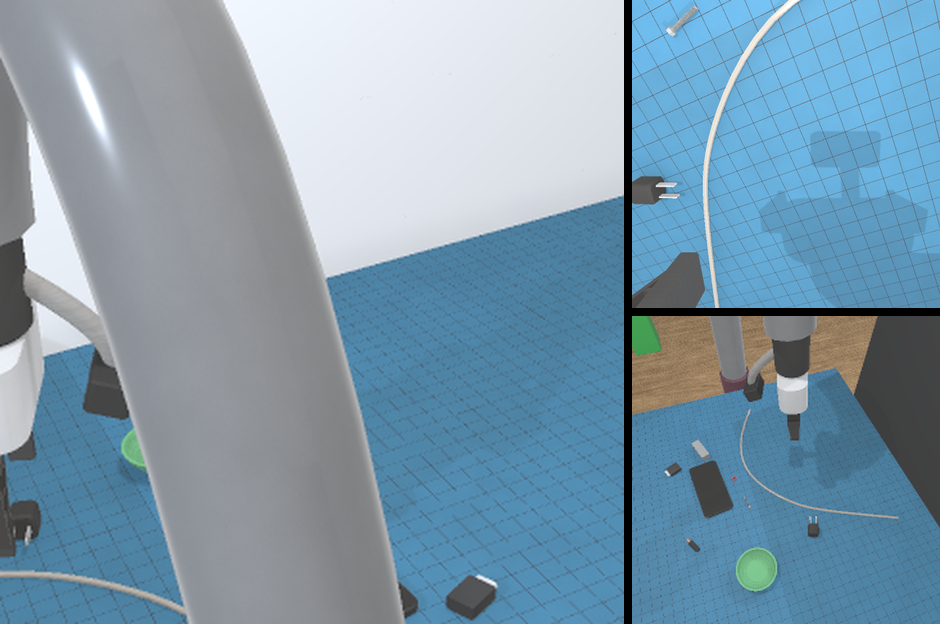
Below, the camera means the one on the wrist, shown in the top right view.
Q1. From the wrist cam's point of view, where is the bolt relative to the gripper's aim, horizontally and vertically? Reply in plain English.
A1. To line the gripper up with the bolt, it should move 4.5 in to the left and 4.4 in up.

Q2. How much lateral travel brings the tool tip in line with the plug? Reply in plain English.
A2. In the left-right direction, the plug is displaced from the claw by 6.5 in to the left.

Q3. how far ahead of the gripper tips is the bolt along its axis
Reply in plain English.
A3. In the pointing direction, the distance still to close between the jaws and the bolt is 5.8 in.

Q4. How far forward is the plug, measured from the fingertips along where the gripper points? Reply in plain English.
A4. Depth-wise, along the approach, the plug lies in front of the fingers by 5.6 in.

